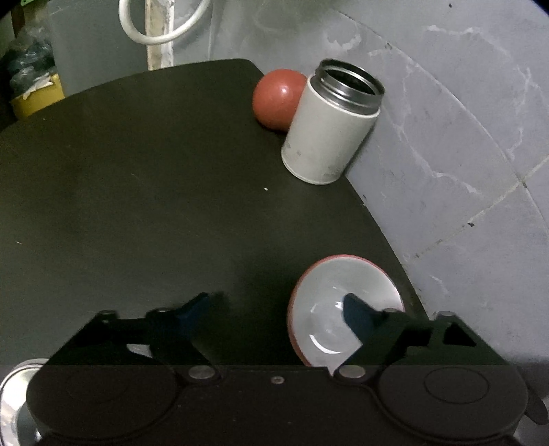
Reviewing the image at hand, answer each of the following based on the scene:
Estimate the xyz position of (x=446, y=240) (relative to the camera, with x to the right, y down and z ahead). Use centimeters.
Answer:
(14.0, 0.4, 17.9)

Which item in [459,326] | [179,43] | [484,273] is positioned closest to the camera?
[459,326]

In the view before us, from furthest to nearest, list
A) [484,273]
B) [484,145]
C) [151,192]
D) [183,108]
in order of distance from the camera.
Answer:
[183,108] > [151,192] > [484,273] > [484,145]

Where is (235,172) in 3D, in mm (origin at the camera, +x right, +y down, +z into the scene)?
(-39, -58, 231)

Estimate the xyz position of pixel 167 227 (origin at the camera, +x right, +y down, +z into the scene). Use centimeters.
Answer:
(-8.8, -0.6, 19.1)

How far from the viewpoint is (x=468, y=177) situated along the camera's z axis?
14.5cm

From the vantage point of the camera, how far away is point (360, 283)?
17.5 centimetres

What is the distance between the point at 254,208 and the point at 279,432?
190 mm

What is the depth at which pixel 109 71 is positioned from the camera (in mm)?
652

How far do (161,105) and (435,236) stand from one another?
321mm

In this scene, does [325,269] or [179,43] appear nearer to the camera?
[325,269]

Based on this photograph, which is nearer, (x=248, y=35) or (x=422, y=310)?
(x=422, y=310)

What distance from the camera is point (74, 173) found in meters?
0.190

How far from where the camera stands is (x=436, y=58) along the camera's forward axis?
0.412 feet

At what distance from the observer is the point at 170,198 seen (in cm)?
20.4

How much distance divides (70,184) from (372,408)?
0.276m

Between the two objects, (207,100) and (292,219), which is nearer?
(292,219)

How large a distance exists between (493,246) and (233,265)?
0.658ft

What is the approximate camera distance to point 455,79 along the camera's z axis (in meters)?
0.122

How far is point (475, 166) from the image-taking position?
0.450 ft

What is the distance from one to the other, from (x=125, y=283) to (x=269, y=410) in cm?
16.2

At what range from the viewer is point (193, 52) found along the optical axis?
1.591ft

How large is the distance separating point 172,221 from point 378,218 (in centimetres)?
19.3
